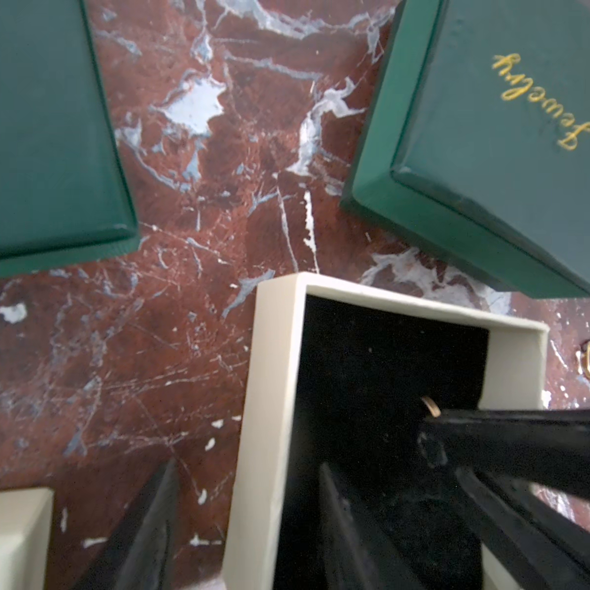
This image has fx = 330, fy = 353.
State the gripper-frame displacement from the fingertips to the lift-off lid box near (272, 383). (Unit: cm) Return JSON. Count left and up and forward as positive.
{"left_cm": -1, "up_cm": 3, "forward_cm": 0}
